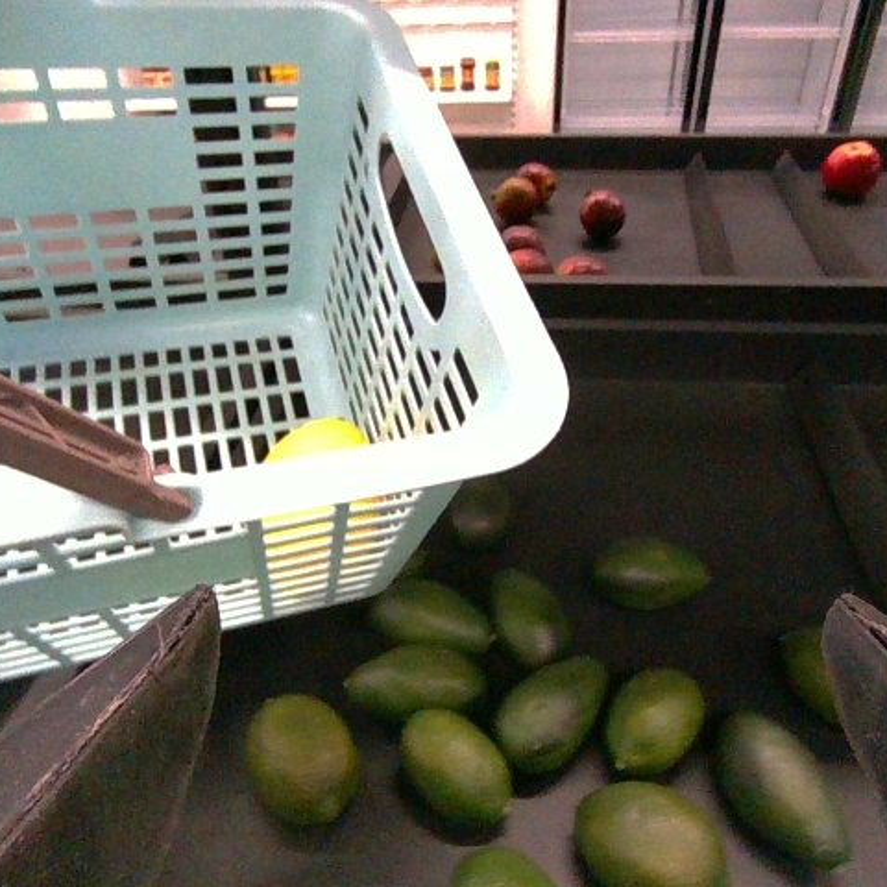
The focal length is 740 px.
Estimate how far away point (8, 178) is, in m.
0.363
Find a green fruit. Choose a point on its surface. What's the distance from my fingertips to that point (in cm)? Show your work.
Where the fingertips would meet: pixel (518, 617), depth ≈ 10.0 cm
Green fruit: pixel (455, 762), depth ≈ 40.1 cm
Ahead = object depth - fingertip depth = 40.1 - 10.0 = 30.1 cm
Right of the fingertips ≈ -1.1 cm
Down from the fingertips ≈ 14.7 cm
Total distance = √(ahead² + right² + down²) = √(30.1² + (-1.1)² + 14.7²) = 33.5 cm
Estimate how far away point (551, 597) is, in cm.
51.3
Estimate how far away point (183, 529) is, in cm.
18.8
